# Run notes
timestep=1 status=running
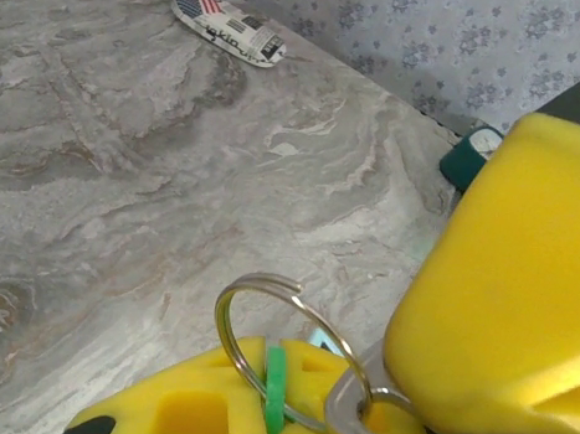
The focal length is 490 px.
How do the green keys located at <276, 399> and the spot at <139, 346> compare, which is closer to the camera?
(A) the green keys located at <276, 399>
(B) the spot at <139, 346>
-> (A) the green keys located at <276, 399>
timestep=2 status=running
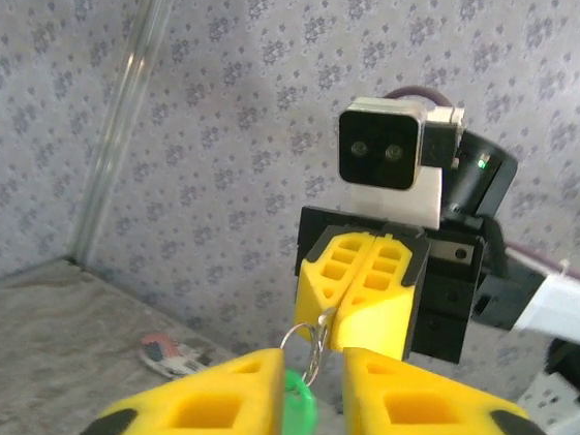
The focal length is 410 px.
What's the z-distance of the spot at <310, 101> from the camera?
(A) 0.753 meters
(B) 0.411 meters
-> (A) 0.753 meters
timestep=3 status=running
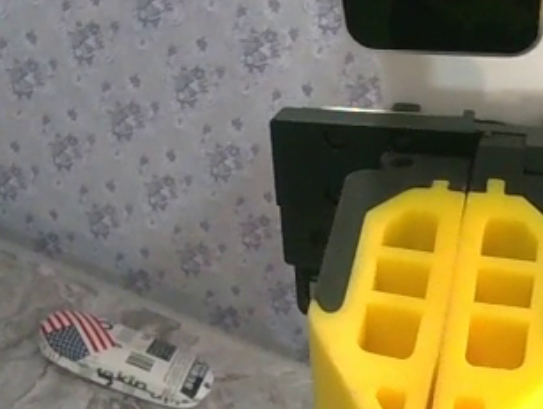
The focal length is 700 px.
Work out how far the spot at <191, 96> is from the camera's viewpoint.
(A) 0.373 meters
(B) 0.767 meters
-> (B) 0.767 meters
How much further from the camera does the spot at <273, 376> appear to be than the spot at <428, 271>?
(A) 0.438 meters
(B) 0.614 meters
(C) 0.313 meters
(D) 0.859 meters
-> (B) 0.614 meters
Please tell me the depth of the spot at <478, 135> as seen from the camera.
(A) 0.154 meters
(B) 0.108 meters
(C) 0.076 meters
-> (A) 0.154 meters
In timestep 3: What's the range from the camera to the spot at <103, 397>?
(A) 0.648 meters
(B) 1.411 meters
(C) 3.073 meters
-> (A) 0.648 meters
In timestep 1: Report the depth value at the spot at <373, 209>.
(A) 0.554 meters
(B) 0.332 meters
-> (A) 0.554 meters
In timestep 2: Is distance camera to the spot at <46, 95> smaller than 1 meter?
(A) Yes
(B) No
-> (A) Yes
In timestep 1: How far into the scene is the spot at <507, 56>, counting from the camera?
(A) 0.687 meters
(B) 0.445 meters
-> (A) 0.687 meters
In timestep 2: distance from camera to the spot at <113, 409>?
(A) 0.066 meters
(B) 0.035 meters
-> (A) 0.066 meters
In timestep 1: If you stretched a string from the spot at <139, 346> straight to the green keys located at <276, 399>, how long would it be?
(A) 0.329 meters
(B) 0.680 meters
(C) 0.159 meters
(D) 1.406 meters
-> (A) 0.329 meters
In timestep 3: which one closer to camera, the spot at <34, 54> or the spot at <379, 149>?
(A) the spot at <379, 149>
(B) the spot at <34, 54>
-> (A) the spot at <379, 149>
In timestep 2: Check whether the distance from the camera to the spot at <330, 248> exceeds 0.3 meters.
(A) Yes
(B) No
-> (B) No
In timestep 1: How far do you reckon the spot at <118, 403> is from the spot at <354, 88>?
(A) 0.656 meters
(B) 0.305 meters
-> (A) 0.656 meters
